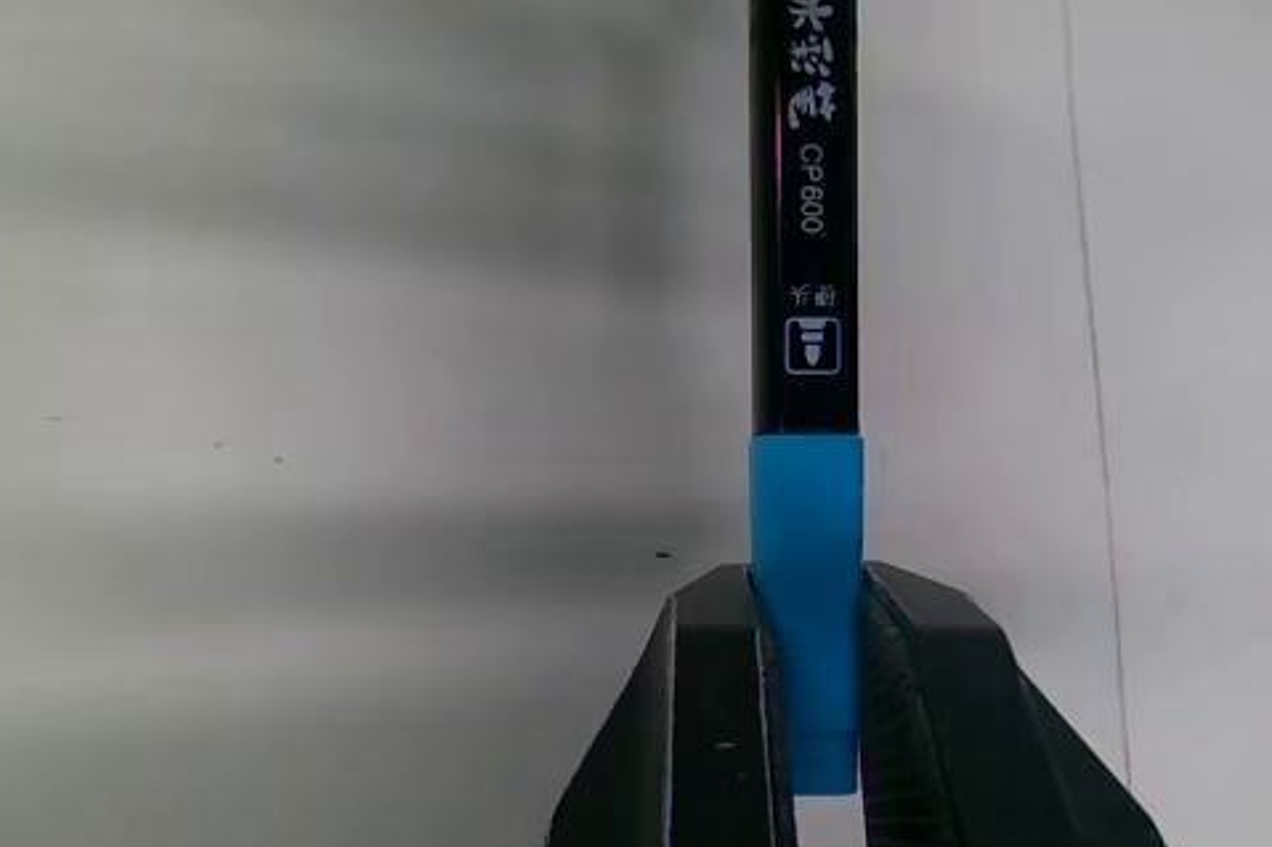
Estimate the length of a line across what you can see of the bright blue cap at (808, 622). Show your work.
True size ≈ 3.3 cm
Edges: (808, 434), (808, 795)
Size in pixels = 795 - 434 = 361 px
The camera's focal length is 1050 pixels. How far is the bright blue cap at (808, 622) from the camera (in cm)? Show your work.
Distance = focal length × true size / size in pixels = 1050 × 3.3 / 361 = 9.6 cm
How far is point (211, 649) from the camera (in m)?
0.129
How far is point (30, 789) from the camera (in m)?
0.117
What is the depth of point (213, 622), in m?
0.129
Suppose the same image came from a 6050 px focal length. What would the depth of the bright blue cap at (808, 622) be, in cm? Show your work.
Distance = focal length × true size / size in pixels = 6050 × 3.3 / 361 = 55.3 cm
